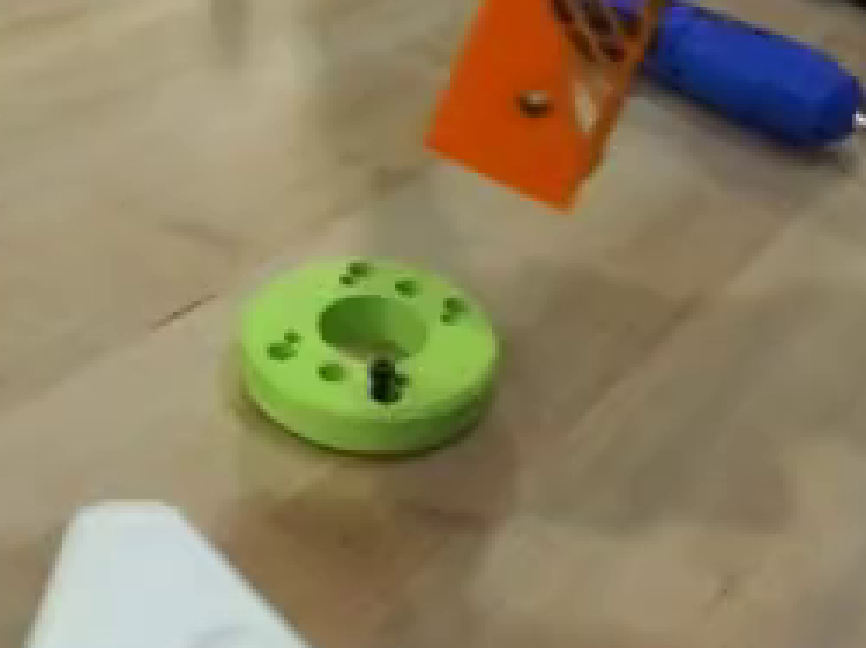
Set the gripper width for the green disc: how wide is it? 8.5 centimetres
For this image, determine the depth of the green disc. It's 45.0 centimetres away.
